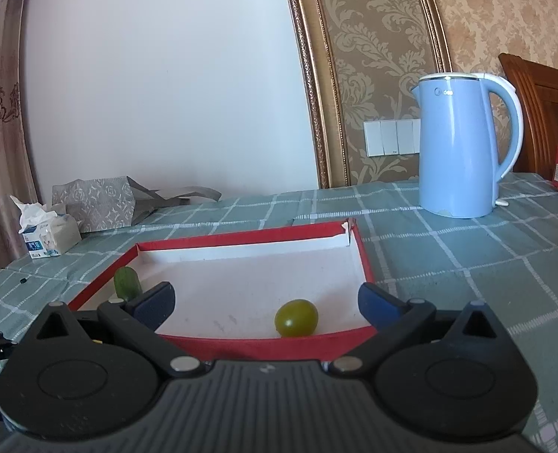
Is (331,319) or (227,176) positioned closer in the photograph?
(331,319)

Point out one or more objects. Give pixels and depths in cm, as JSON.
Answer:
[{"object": "blue kettle", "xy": [465, 144], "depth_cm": 35.0}, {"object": "tissue pack", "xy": [47, 234], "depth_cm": 45.2}, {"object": "tomato", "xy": [296, 317], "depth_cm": 20.4}, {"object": "grey bag", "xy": [95, 204], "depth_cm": 56.4}]

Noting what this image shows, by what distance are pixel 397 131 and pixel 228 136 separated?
18.74 inches

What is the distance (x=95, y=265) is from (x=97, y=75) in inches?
30.69

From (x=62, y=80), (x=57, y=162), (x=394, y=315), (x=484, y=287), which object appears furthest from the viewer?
(x=57, y=162)

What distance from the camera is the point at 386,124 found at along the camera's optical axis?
0.63 m

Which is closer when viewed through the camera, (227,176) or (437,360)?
(437,360)

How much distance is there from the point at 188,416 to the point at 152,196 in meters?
0.69

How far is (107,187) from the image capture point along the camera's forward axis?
55.4 cm

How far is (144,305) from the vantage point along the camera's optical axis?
0.10 metres

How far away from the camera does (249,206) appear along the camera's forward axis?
1.950 ft

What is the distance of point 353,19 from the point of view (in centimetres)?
54.1

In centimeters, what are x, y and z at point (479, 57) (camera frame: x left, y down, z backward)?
(-61.5, -49.6, -55.1)

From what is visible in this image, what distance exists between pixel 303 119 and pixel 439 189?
18.07 inches

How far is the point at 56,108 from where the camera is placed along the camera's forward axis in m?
0.80

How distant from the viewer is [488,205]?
0.36 m

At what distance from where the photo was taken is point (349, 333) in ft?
0.56

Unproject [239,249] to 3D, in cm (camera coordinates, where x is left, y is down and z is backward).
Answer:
(5.3, 3.1, -36.7)
